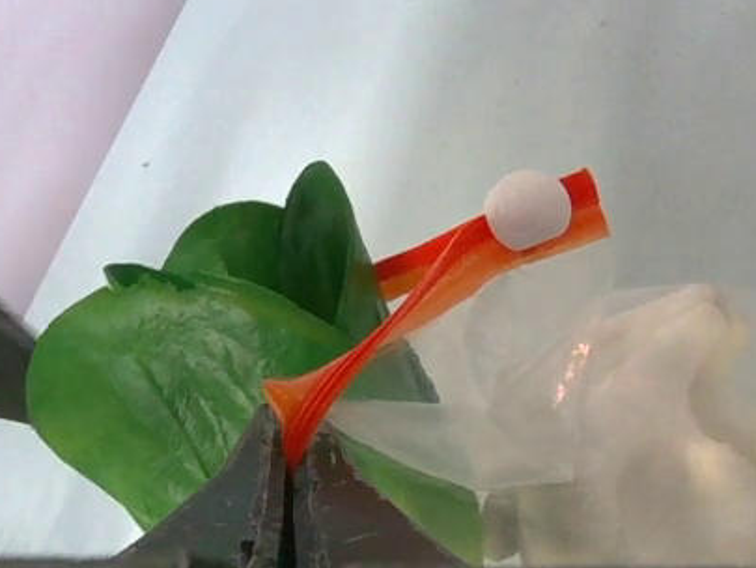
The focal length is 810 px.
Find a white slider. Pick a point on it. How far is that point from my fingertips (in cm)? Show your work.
Where the fingertips would meet: at (291, 425), depth ≈ 14.9 cm
White slider: at (527, 198), depth ≈ 15.2 cm
Ahead = object depth - fingertip depth = 15.2 - 14.9 = 0.3 cm
Right of the fingertips ≈ 4.5 cm
Down from the fingertips ≈ -4.2 cm
Distance = sqrt(ahead^2 + right^2 + down^2) = sqrt(0.3^2 + 4.5^2 + (-4.2)^2) = 6.2 cm
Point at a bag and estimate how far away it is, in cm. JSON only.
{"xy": [691, 426], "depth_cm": 31.8}
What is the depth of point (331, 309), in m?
0.18
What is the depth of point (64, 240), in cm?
80.9
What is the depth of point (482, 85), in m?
0.50
